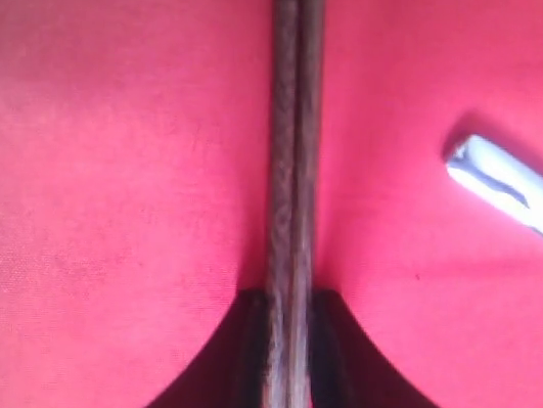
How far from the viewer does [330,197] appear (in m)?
0.11

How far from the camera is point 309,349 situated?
90mm

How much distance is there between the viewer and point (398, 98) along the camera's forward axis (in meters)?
0.10

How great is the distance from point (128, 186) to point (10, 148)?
0.080ft

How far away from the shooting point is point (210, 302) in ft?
0.38

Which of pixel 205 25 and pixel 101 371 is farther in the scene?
pixel 101 371

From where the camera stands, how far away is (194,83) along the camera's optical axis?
0.10 m

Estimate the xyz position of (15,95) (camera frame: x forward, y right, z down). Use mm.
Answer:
(101, -50, -21)

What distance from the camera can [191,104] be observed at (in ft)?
0.34

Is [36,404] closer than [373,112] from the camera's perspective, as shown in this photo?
No

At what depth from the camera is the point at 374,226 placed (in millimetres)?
110

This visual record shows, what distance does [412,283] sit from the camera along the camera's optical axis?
0.12 meters

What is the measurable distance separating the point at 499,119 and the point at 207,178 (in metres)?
0.06

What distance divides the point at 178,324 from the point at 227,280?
0.053ft

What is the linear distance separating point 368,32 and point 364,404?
6.7cm

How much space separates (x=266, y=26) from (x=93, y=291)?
0.227 feet

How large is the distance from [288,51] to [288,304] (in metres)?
0.05

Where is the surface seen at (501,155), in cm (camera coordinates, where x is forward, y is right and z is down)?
(10.3, 4.7, -1.0)

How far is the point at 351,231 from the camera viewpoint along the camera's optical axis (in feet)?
0.36

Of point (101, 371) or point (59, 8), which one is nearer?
point (59, 8)

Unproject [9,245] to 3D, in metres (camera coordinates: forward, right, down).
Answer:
(0.112, -0.056, 0.009)
